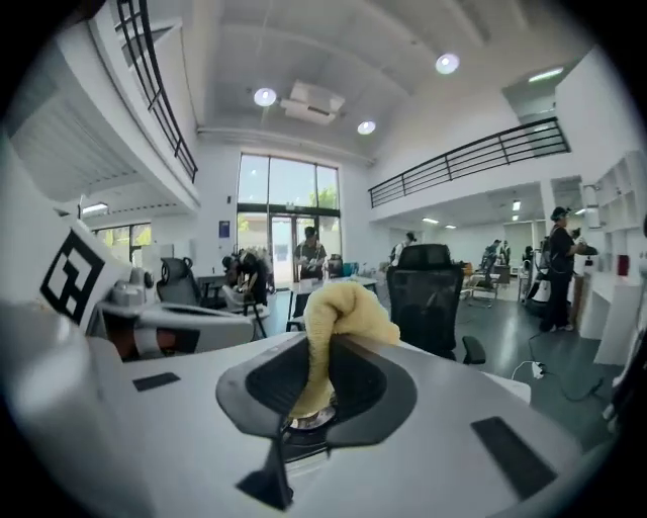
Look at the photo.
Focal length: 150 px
estimated 3D distance, pixel x=370, y=321 to pixel x=253, y=192: 4.9 m
viewer distance to pixel x=370, y=321: 0.1 m
farther one between pixel x=253, y=192 and pixel x=451, y=323: pixel x=253, y=192
depth at pixel x=332, y=224: 5.3 m
more remote of pixel x=399, y=135 and pixel x=290, y=321: pixel x=399, y=135
camera depth of pixel x=354, y=272: 4.1 m
